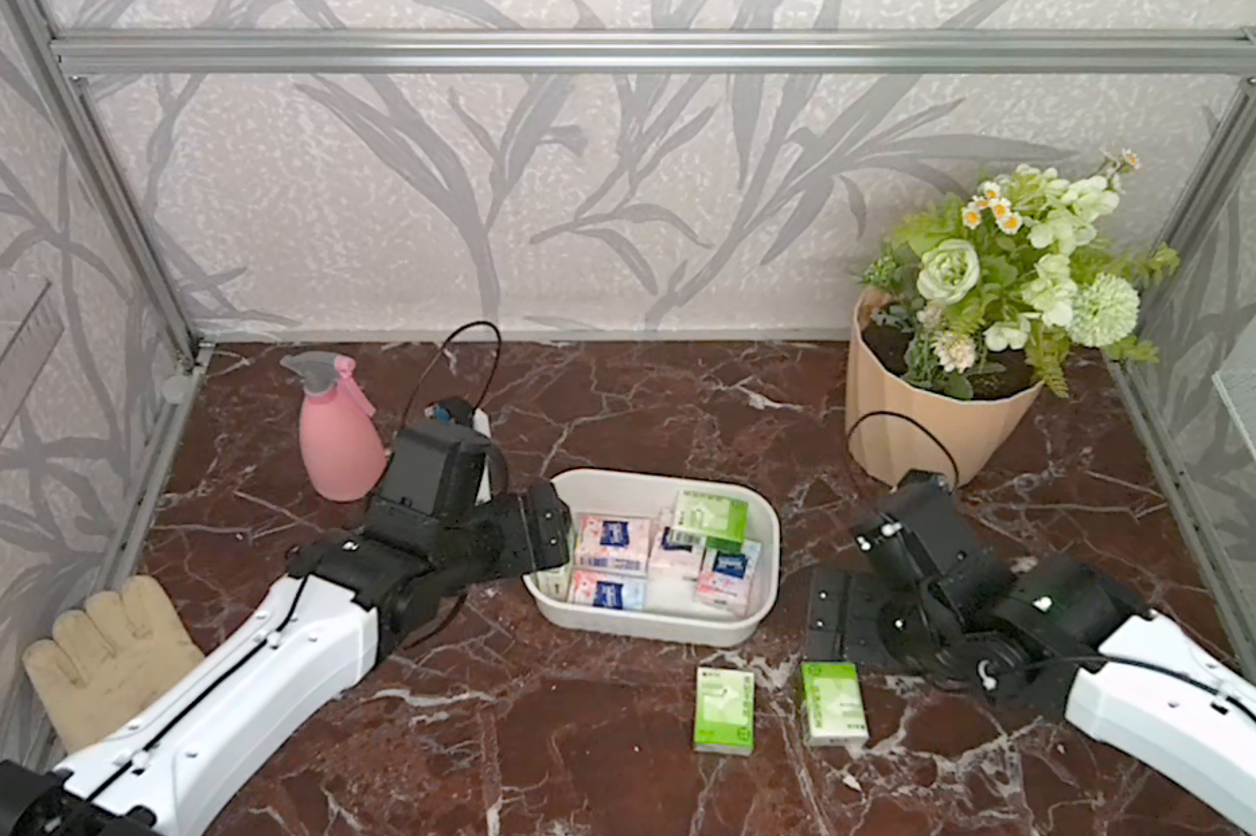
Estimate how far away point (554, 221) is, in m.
1.14
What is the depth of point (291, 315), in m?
1.24
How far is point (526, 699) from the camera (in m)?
0.93
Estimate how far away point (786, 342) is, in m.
1.24
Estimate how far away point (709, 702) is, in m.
0.90
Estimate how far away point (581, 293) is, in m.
1.22
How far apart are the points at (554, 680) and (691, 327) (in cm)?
51.2
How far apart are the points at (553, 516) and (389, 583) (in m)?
0.21
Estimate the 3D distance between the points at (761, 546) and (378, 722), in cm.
41.1
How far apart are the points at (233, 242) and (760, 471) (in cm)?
66.5
